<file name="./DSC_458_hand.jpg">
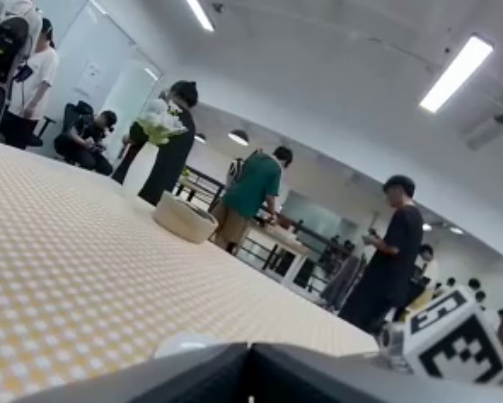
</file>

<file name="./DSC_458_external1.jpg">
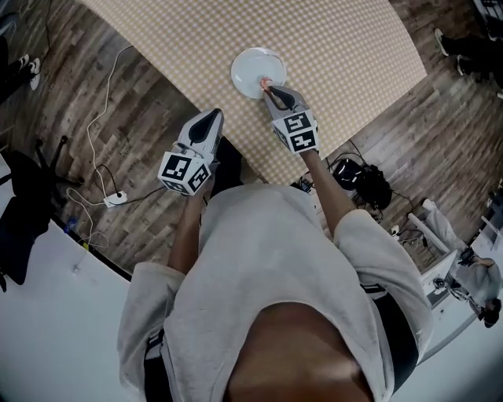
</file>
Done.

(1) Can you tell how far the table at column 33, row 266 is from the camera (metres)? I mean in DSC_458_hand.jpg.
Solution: About 0.25 meters from the camera.
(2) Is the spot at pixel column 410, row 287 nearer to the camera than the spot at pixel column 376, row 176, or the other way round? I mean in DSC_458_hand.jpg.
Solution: The spot at pixel column 410, row 287 is nearer.
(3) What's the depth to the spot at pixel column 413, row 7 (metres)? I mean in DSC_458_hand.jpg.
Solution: Roughly 2.28 meters.
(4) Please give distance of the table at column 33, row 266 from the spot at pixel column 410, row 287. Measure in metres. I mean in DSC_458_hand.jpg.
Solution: Roughly 2.89 meters.
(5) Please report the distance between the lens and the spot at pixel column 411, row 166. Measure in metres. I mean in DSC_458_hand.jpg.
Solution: That's 3.59 meters.
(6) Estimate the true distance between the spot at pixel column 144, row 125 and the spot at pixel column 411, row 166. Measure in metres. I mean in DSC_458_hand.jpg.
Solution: The distance is about 3.96 meters.
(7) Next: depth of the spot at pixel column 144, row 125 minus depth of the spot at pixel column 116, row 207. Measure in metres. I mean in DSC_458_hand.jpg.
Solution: It's 0.14 meters farther away.
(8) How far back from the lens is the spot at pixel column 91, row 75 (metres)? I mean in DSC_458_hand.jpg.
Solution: Approximately 3.20 meters.
